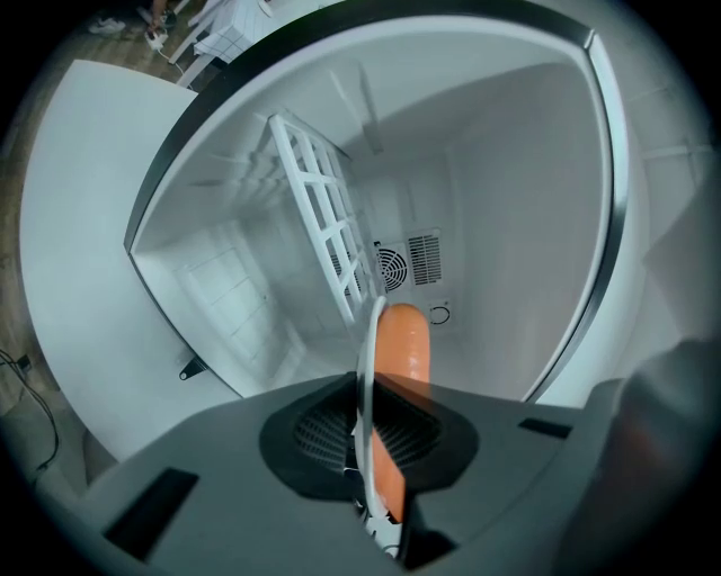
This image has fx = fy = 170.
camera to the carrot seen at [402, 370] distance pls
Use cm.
12.1 cm

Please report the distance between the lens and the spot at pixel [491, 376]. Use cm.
19.7 cm

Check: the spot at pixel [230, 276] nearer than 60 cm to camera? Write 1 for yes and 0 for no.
1

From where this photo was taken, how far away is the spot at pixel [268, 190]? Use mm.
199 mm

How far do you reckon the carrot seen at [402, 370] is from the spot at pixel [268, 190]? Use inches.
10.5 in

